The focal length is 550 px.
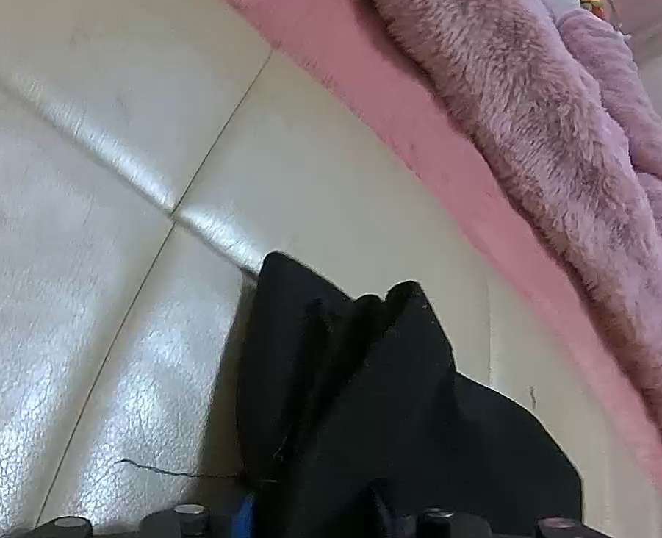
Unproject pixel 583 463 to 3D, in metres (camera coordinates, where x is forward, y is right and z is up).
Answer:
(0.377, 0.200, -0.145)

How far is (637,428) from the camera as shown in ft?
1.896

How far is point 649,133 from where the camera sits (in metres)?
1.351

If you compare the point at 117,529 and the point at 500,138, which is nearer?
the point at 117,529

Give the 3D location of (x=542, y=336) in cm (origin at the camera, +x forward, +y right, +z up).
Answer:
(40.9, 16.8, -4.9)

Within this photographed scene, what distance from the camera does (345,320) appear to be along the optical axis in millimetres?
191

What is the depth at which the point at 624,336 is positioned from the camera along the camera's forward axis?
1.712 ft

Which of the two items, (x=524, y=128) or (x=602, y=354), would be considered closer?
(x=524, y=128)

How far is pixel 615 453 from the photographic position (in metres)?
0.458

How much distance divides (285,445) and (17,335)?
0.272 ft

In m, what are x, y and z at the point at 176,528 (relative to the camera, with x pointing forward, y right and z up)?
(0.088, -0.028, -0.046)

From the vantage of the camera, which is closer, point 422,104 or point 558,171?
point 422,104

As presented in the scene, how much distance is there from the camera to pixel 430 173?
372mm

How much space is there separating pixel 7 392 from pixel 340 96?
0.858 ft

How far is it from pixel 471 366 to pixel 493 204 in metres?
0.164

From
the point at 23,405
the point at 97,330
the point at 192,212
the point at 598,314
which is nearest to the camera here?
the point at 23,405

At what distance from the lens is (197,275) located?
7.21 inches

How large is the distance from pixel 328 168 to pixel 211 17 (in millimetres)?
102

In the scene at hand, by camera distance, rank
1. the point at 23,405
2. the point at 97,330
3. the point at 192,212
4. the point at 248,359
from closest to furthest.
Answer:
1. the point at 23,405
2. the point at 97,330
3. the point at 248,359
4. the point at 192,212

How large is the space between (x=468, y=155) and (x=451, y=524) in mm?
343

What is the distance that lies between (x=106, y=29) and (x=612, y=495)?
502mm

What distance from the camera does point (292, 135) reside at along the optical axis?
262 mm

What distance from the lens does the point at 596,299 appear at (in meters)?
0.493
